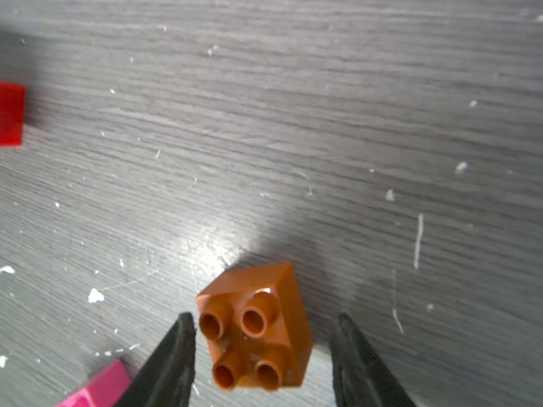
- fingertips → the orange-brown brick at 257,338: 0.6 cm
